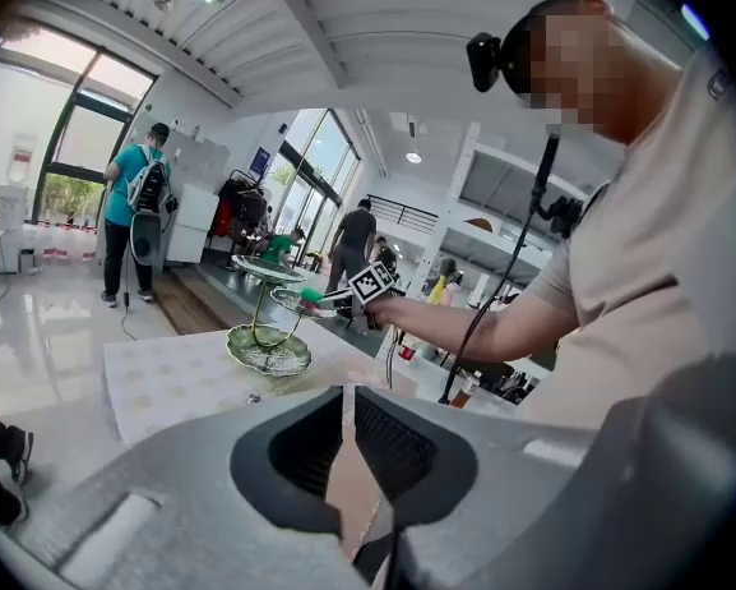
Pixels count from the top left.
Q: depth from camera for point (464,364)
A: 1443mm
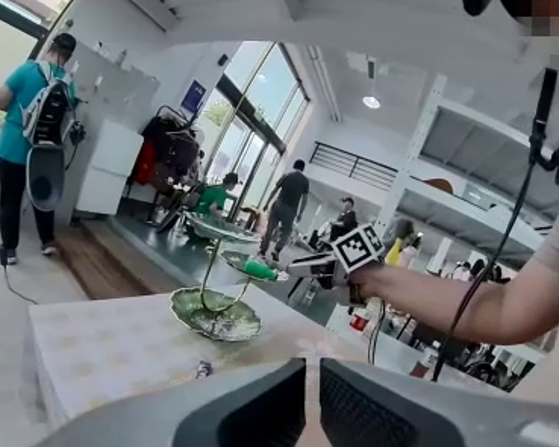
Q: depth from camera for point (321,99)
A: 6628mm
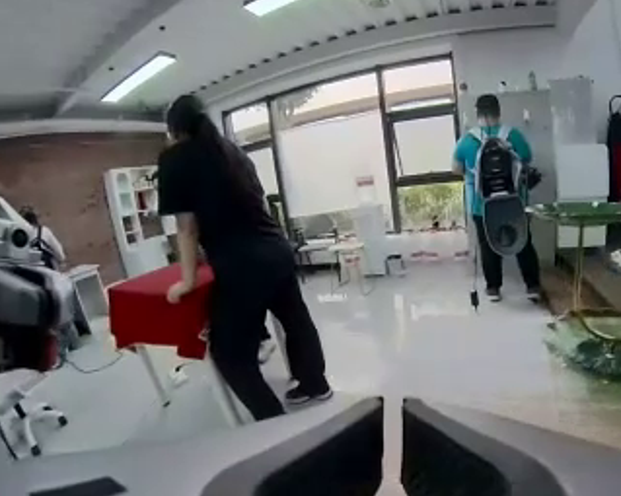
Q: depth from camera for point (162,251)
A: 4646mm
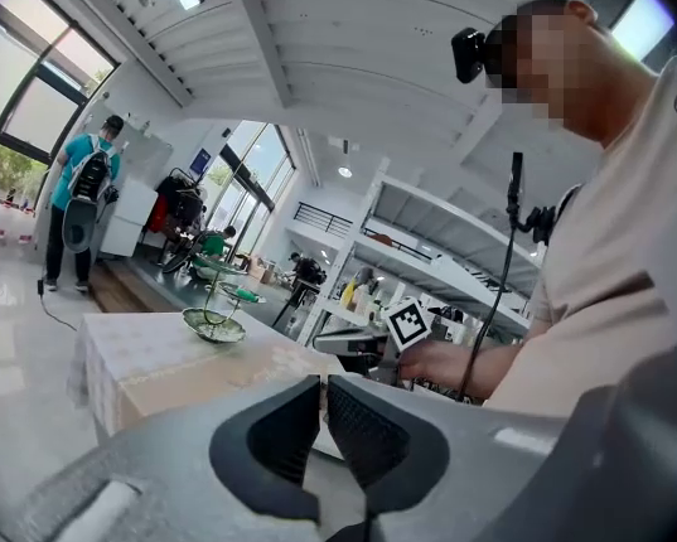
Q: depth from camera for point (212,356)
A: 487mm
